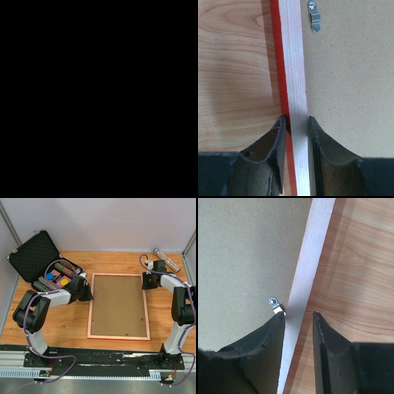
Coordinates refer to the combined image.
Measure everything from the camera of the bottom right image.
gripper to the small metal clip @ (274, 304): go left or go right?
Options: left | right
left
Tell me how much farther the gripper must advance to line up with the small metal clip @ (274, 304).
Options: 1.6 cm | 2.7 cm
1.6 cm
